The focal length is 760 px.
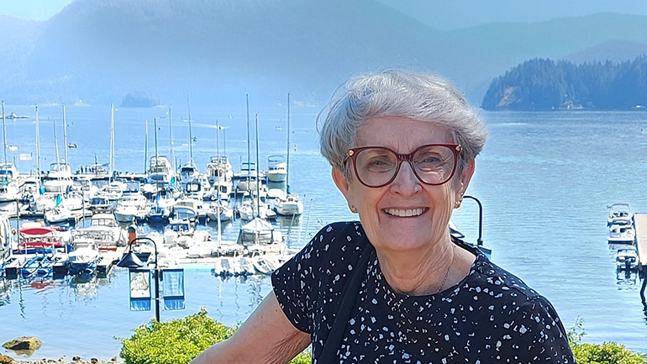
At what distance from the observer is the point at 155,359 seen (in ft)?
17.0

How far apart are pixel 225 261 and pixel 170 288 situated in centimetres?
585

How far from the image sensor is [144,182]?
4309 cm

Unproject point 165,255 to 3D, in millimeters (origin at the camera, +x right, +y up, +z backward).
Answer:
(-4879, -2252, -23297)

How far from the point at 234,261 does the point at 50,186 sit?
18899mm

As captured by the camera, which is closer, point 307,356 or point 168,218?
point 307,356

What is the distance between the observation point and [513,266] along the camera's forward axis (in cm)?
2577

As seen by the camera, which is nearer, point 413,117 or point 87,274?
point 413,117

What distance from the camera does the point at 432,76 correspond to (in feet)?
4.35

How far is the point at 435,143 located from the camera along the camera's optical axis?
1.24m

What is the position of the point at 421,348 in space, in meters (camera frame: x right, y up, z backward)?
(0.16, -0.27, -1.25)

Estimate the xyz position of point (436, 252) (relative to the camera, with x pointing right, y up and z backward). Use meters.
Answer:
(0.19, -0.12, -1.29)

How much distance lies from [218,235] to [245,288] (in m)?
7.98

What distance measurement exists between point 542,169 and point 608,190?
1139cm

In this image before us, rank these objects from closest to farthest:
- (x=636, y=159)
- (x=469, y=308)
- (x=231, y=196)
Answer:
(x=469, y=308) < (x=231, y=196) < (x=636, y=159)

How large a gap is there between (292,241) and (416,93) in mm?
27438

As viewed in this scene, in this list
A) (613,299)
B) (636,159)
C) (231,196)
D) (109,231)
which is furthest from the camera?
(636,159)

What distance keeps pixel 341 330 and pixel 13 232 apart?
90.8 ft

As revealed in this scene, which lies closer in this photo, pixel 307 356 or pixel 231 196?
pixel 307 356

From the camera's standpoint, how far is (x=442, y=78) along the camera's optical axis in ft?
4.38

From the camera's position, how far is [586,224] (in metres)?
35.2

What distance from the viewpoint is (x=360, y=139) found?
4.23 feet

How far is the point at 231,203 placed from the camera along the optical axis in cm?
3916
